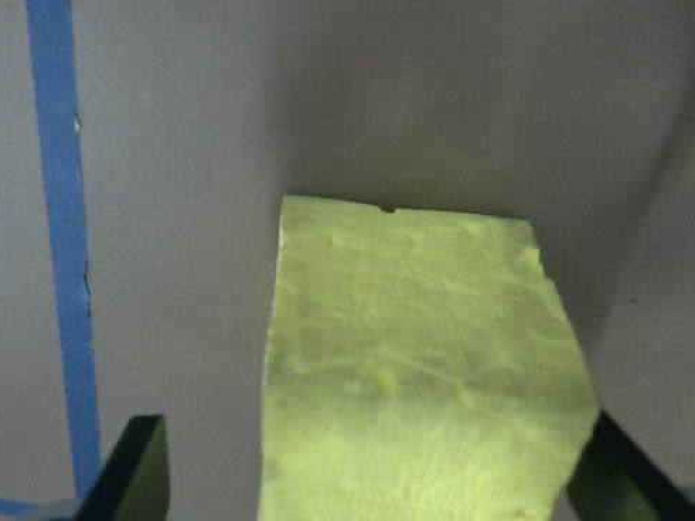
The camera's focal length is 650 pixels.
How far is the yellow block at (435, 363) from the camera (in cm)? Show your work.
Actual size ≈ 6.0 cm
Opposite edges: (267, 358), (587, 368)
Size in the image = √((587 - 267)² + (368 - 358)²) = 320 px
Distance = focal length × actual size / size in the image = 650 × 6.0 / 320 = 12.2 cm
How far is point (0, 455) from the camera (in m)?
0.225
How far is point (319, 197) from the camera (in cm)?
16.5
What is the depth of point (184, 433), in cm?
21.3
